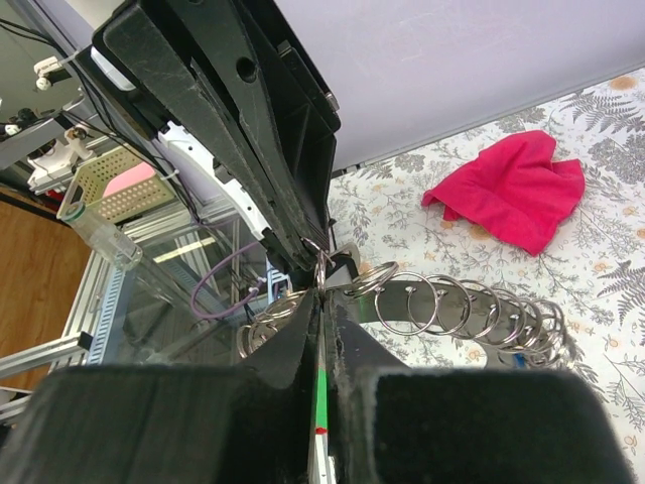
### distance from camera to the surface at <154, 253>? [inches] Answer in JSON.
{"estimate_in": 36.0}

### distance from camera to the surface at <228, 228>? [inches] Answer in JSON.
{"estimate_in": 34.2}

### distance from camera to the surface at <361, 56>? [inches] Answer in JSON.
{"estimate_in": 27.9}

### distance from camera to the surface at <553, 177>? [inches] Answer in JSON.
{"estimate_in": 22.8}

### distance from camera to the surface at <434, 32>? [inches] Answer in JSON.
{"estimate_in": 27.2}

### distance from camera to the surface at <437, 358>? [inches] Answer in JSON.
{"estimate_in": 20.4}

